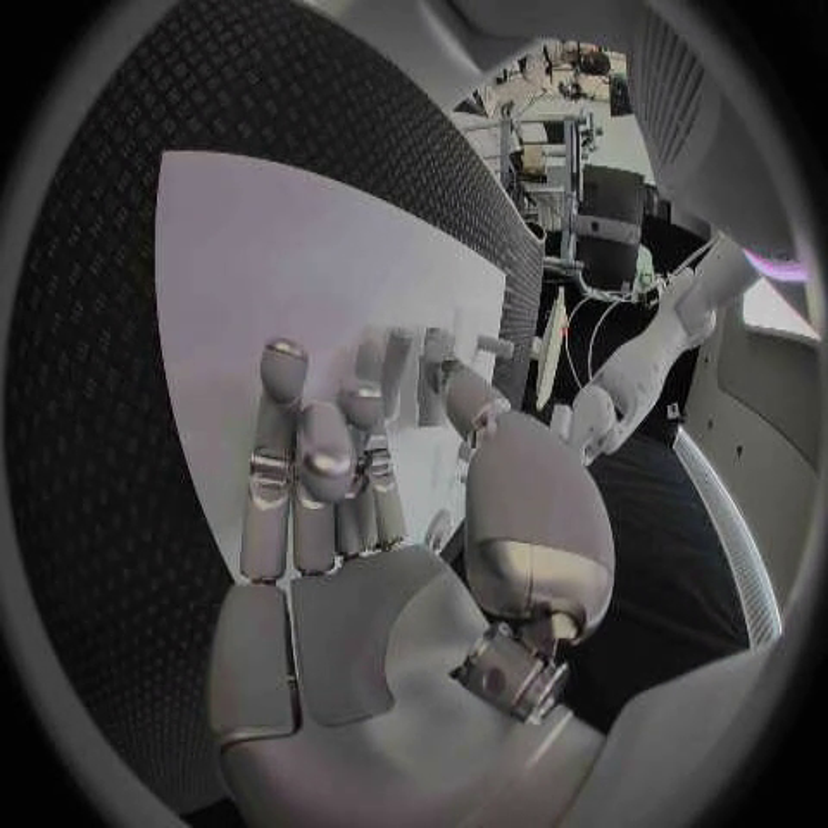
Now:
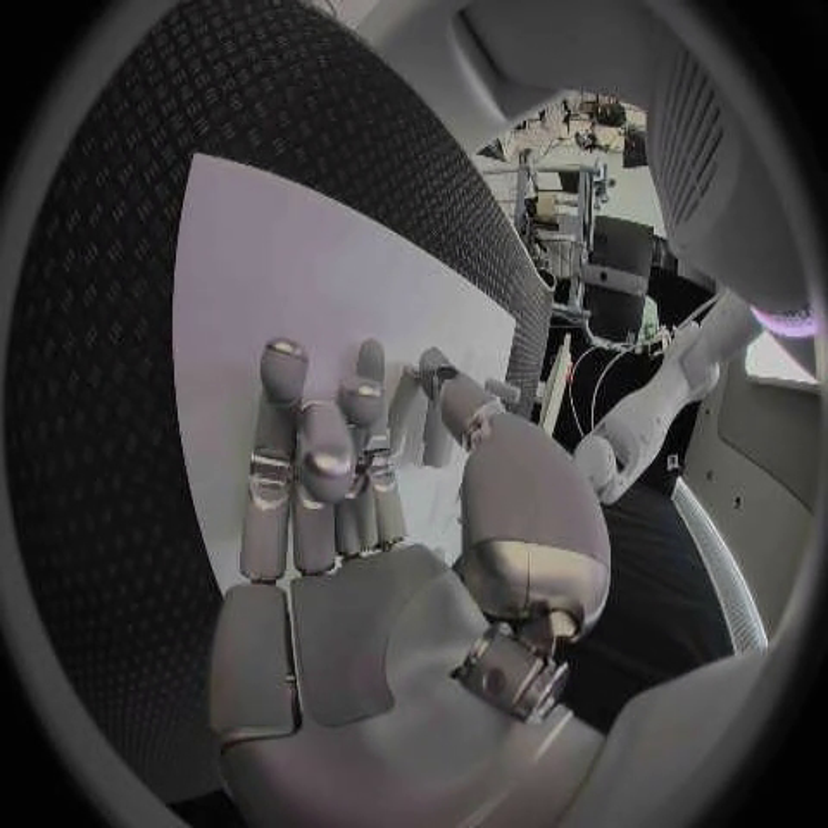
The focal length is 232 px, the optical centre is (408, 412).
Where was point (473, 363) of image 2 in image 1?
[464, 321]
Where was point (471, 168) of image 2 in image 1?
[452, 128]
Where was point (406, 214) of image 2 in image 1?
[381, 176]
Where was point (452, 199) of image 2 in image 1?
[431, 159]
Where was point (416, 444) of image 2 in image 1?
[413, 410]
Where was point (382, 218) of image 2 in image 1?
[356, 182]
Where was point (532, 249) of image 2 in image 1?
[520, 203]
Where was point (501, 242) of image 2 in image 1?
[488, 200]
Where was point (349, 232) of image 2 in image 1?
[325, 203]
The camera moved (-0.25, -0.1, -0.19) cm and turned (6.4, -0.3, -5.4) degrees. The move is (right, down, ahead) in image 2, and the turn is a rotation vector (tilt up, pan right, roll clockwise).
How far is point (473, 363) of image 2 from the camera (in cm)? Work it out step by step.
Match in image 1: (464, 321)
Lens distortion: too large to triangulate
Depth ≈ 24.6 cm
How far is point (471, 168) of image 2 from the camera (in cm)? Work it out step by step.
Match in image 1: (452, 128)
Lens distortion: too large to triangulate
Depth ≈ 17.0 cm
